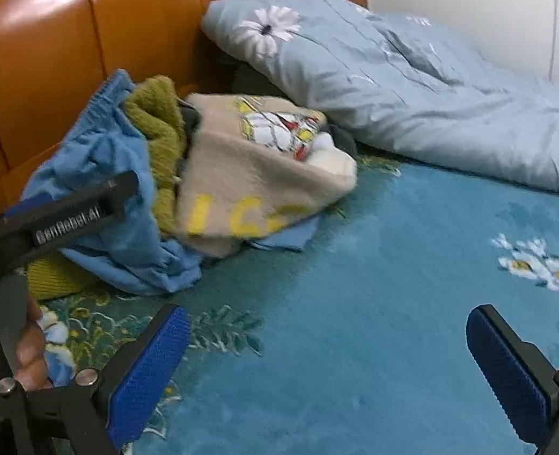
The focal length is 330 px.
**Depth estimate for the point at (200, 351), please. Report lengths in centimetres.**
30.5 cm

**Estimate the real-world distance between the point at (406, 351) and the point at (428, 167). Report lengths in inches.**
14.6 in

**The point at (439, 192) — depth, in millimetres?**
472 mm

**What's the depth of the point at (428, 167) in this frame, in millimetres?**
535 mm

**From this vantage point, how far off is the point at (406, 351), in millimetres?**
273 mm

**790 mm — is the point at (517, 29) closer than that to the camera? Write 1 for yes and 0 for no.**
0

